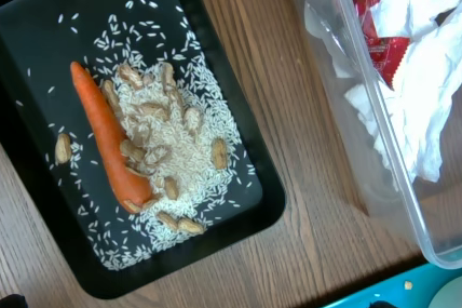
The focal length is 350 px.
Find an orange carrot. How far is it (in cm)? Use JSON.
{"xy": [131, 186], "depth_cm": 30.4}
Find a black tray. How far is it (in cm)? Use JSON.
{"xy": [114, 281], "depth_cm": 33.3}
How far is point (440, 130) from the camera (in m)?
0.30
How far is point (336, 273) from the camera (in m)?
0.34
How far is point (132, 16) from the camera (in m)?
0.30
